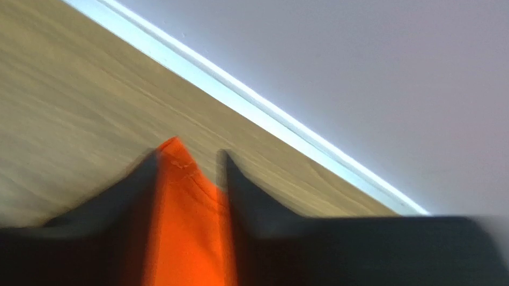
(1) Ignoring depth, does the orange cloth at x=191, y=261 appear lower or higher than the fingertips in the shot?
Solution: lower
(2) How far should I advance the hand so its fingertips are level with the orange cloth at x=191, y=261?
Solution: about 0.9 cm
